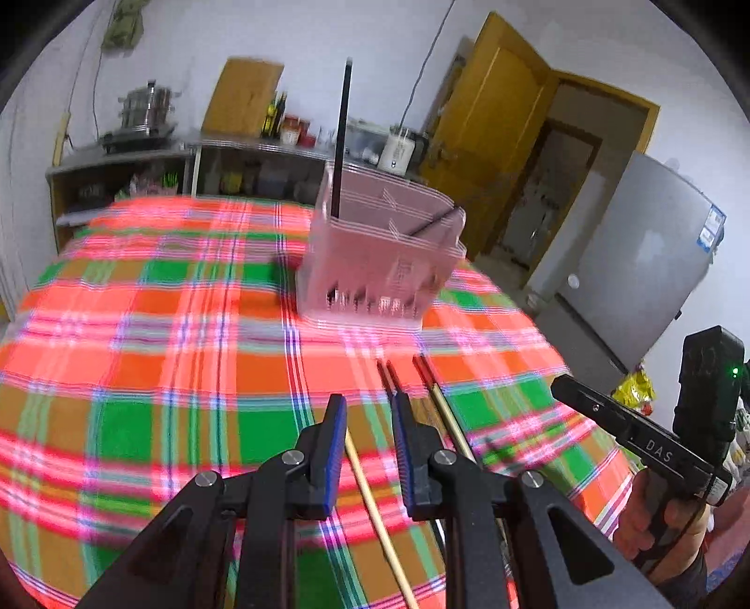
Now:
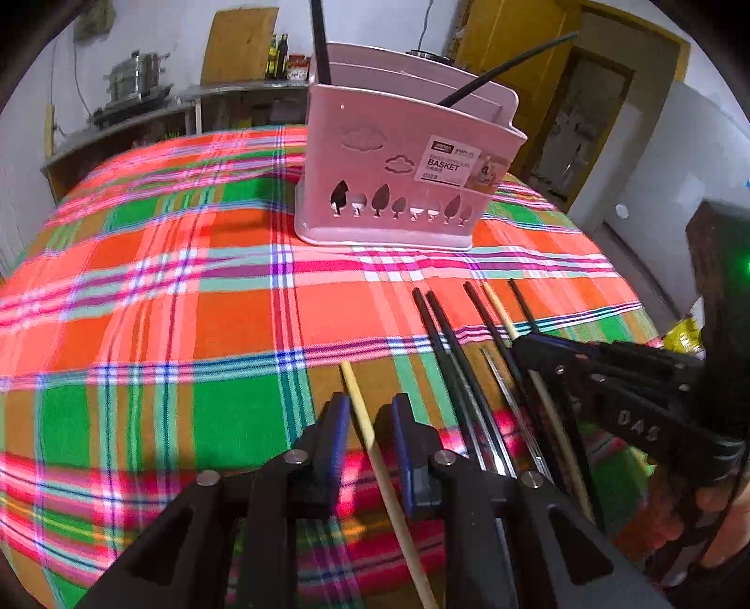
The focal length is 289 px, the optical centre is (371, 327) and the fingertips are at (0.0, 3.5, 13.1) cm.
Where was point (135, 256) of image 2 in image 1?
[178, 311]
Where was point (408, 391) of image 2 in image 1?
[377, 434]
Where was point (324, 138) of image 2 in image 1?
[326, 252]
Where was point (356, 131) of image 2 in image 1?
[349, 252]
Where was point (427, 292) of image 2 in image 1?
[387, 363]
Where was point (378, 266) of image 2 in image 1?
[355, 344]
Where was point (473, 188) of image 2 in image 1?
[424, 291]
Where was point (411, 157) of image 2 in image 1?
[383, 270]
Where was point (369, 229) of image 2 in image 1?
[350, 316]
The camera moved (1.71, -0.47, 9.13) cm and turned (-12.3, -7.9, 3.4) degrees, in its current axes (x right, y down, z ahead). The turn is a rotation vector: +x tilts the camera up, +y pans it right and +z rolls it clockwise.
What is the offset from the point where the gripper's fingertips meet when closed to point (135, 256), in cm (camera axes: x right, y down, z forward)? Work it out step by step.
Same point in image 1: (178, 311)
Lens distortion: too large to triangulate
Depth by eye ≈ 14.8 cm
Right of the camera ≈ -16.7 cm
Down from the camera ≈ -5.0 cm
From the fingertips = (right, down, depth) - fingertips = (-16.7, -5.0, 14.8) - (0.0, 3.5, 13.1) = (-16.7, -8.5, 1.7) cm
Between the fingers? no
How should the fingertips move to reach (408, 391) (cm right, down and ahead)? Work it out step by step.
Same point in image 1: (377, 434)
Lens distortion: too large to triangulate
Depth by eye ≈ 13.7 cm
Right of the camera = (x - centre x) × depth / focal length = (408 - 371) × 13.7 / 289 = 1.8 cm
Down from the camera = (y - centre y) × depth / focal length = (391 - 327) × 13.7 / 289 = 3.0 cm
From the fingertips = (right, down, depth) - fingertips = (1.8, 3.0, 13.7) - (0.0, 3.5, 13.1) = (1.8, -0.5, 0.6) cm
Between the fingers? maybe
